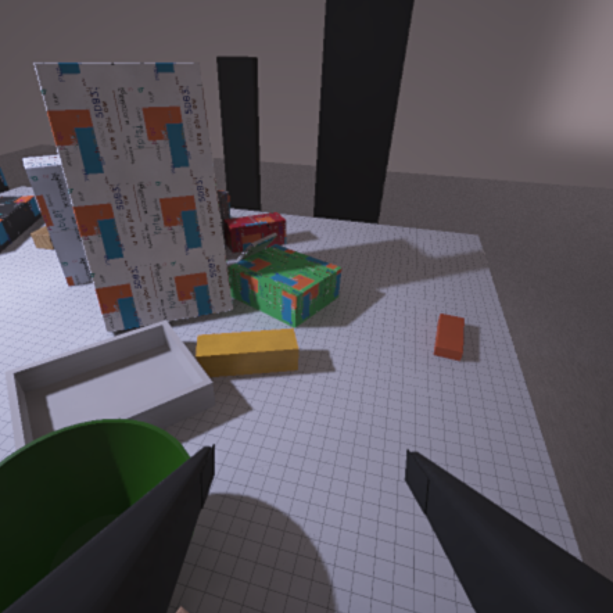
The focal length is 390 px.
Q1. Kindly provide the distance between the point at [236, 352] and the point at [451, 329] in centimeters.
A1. about 21.0cm

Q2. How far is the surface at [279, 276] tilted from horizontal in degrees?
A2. about 0 degrees

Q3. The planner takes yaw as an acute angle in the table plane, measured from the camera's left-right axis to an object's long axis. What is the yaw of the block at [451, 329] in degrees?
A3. about 71 degrees

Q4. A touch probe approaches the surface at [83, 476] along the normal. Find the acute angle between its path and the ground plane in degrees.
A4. about 34 degrees

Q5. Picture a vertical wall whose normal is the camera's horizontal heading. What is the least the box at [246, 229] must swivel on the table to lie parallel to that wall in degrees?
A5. about 26 degrees

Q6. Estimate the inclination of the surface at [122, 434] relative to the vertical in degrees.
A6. about 29 degrees

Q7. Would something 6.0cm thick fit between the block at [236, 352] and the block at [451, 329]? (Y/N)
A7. Y

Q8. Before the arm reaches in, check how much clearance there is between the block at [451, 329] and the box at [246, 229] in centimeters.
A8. about 24.9cm

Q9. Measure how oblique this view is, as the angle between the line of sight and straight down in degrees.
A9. about 57 degrees

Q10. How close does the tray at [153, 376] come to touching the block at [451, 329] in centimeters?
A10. about 20.4cm

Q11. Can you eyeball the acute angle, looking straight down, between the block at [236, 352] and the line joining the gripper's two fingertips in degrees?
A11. about 9 degrees

